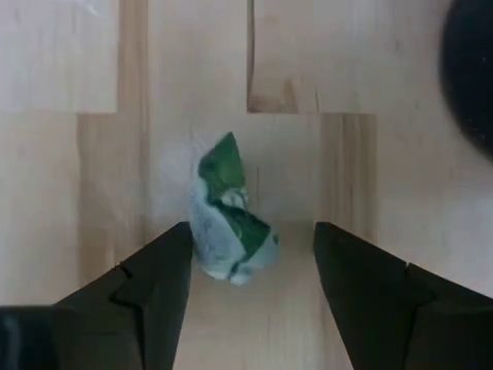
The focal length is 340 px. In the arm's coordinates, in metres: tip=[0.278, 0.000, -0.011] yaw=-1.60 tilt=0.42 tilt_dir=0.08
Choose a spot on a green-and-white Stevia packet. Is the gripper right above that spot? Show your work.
Green-and-white Stevia packet: pixel (236, 241)
Where the gripper would land: (260, 239)
Error right in the picture ≈ -0.008 m
Error up in the picture ≈ 0.001 m
Picture right, in the arm's axes = (cos(yaw), sin(yaw)) = (cos(-1.60), sin(-1.60)) = (-0.029, -1.000)
Picture up, in the arm's axes = (-sin(yaw), cos(yaw)) = (1.000, -0.029)
Move = error right × picture right + error up × picture up = -0.008 × (-0.029, -1.000) + 0.001 × (1.000, -0.029) = (0.001, 0.008) m
Goal = tip + move = (0.278, 0.000) + (0.001, 0.008) = (0.279, 0.008) m
Distance to move = √(0.001² + 0.008²) = 0.008 m
Lined up (within 0.02 m)? 0.008 < 0.02, so yes
